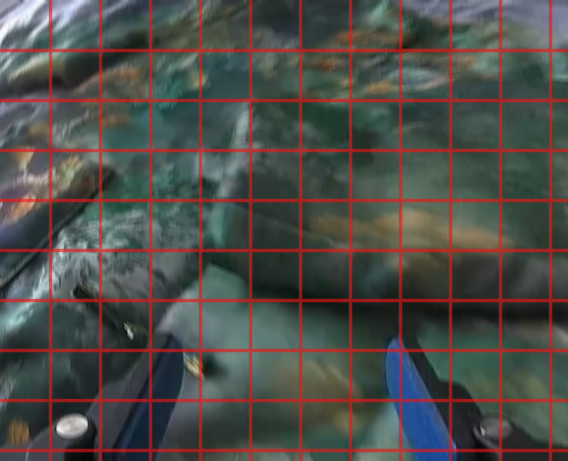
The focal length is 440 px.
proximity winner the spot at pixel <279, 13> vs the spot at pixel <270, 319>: The spot at pixel <270, 319>.
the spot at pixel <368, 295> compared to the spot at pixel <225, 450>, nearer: The spot at pixel <225, 450>.
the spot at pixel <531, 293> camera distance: 0.16 meters.
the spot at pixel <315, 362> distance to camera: 0.17 meters.
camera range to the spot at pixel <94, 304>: 0.19 meters.
